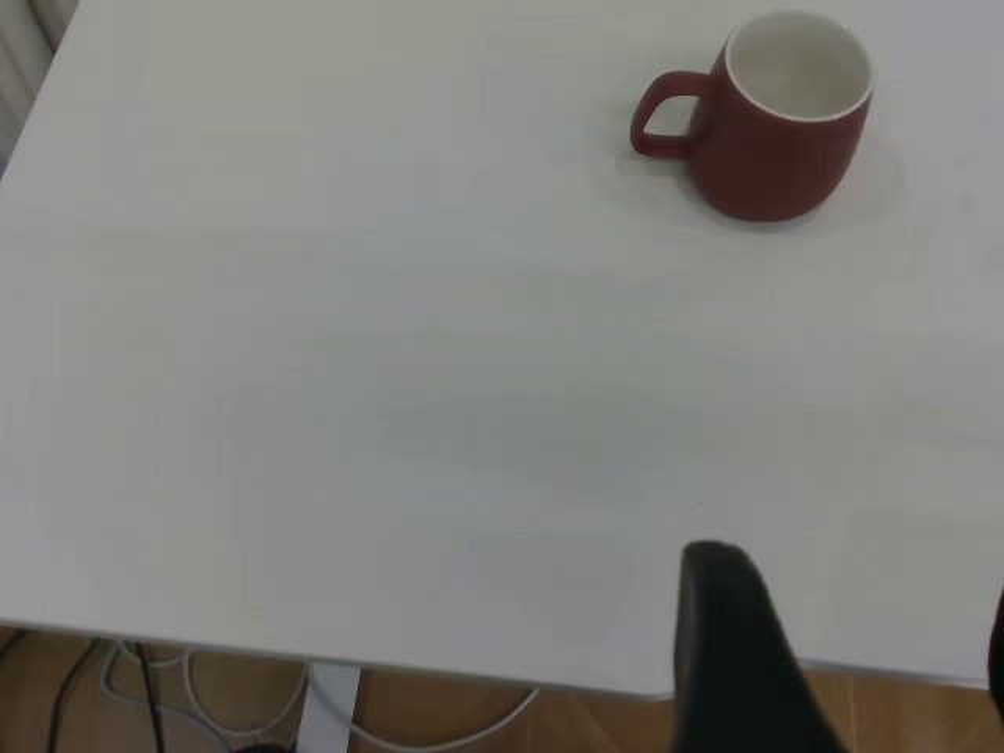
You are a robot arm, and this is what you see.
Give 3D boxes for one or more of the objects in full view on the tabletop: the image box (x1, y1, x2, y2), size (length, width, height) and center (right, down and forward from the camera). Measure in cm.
- dark red mug: [631, 11, 874, 221]; [11.7, 9.7, 8.6]; [14.6, -14.3, 54.4] cm

